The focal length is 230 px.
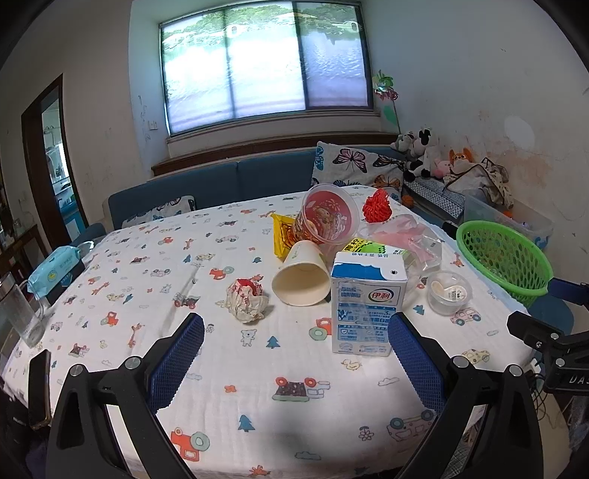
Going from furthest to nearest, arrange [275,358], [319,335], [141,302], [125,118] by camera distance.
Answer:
[125,118] > [141,302] > [319,335] > [275,358]

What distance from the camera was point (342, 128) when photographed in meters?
1.989

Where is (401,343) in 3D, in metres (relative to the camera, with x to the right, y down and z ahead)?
(0.050, 0.048, 0.091)

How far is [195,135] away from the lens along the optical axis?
72.80 inches

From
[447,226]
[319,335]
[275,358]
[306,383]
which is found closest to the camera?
[306,383]

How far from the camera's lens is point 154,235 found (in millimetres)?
580

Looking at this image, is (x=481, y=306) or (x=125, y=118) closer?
(x=481, y=306)

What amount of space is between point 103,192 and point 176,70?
134.9 centimetres

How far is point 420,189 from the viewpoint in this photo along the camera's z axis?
126.3cm

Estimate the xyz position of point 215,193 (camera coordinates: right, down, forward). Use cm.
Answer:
(-50.9, -30.1, 140.2)

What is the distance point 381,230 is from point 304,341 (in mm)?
223

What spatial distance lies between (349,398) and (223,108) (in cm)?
230.3

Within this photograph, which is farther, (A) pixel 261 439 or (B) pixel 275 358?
(B) pixel 275 358

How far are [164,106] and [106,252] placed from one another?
194.3cm

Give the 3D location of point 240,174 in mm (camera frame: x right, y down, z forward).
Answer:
(-339, -414, 1387)

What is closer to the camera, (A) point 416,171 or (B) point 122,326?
(B) point 122,326

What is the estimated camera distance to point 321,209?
34.7 cm

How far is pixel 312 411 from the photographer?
0.562 ft

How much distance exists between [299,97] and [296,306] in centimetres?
216.5

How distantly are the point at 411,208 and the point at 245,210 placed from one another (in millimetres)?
1112

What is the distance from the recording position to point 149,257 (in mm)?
477

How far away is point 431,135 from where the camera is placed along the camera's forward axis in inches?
46.40

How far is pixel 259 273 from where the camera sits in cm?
37.8
